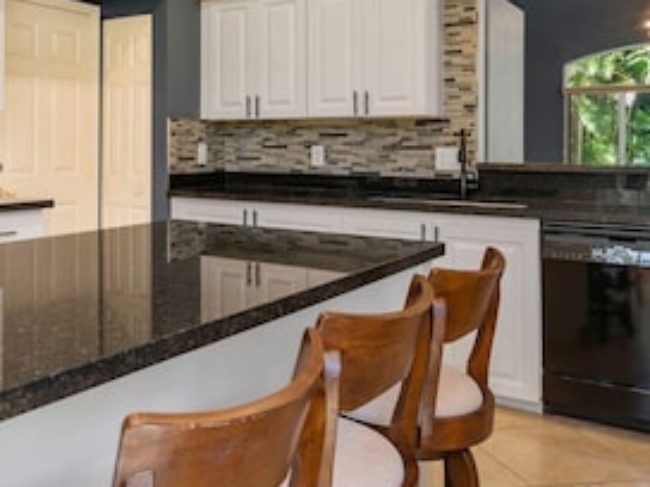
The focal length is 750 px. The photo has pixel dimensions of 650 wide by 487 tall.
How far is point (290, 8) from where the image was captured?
4.38 metres

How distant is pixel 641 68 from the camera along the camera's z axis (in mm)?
9156

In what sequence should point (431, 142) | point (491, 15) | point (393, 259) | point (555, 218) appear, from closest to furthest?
1. point (393, 259)
2. point (555, 218)
3. point (431, 142)
4. point (491, 15)

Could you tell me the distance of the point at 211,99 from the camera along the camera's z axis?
15.2 feet

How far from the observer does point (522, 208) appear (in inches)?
145

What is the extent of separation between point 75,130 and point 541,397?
2900 mm

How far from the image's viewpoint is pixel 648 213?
3595 millimetres

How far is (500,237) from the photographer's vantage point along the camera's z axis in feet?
12.0

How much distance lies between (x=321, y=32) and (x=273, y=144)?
0.89 metres

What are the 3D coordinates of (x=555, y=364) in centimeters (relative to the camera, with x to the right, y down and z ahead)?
(96, 50, 365)

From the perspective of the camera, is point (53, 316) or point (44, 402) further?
point (53, 316)

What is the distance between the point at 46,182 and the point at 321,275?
3079 mm

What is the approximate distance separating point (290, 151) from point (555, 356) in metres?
2.03

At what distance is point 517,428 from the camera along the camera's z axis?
3.56 meters

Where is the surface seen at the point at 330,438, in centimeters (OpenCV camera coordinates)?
(0, 26, 109)

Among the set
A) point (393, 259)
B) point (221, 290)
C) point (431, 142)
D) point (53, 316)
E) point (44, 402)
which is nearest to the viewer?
point (44, 402)

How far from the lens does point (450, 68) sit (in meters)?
4.39

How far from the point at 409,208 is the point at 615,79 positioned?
6.29m

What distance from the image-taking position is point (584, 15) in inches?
360

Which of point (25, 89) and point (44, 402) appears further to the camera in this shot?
point (25, 89)

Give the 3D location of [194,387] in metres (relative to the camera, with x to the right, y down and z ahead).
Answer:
(-0.29, 0.31, 1.64)

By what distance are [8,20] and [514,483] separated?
10.8 feet
